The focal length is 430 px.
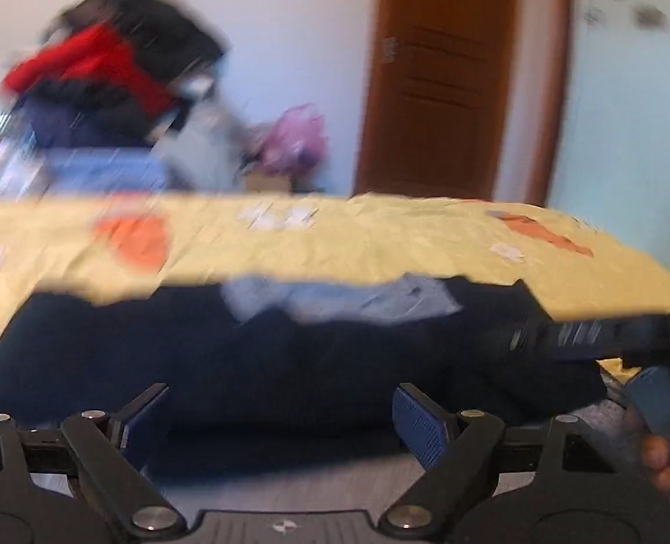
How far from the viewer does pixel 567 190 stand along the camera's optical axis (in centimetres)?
126.7

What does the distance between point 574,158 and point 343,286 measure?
1.218 metres

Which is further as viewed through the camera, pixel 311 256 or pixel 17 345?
pixel 311 256

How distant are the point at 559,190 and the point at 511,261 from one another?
100.7 cm

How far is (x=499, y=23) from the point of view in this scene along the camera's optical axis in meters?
2.121

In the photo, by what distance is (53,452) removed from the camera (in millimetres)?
75

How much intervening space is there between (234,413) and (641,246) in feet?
3.887

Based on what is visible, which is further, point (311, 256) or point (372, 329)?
point (311, 256)

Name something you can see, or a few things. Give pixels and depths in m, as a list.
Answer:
- sweater (230, 359): 0.243 m

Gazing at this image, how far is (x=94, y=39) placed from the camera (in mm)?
1201

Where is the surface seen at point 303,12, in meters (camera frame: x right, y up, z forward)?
(-0.126, 1.341, 1.949)

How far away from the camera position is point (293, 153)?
6.350ft

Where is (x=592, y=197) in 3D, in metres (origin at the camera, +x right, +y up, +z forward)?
(0.804, 0.233, 1.164)

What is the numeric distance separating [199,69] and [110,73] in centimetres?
53.1

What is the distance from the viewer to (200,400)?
0.205 m

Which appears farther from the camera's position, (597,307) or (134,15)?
(134,15)

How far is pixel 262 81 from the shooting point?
2063 mm

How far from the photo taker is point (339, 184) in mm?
2373
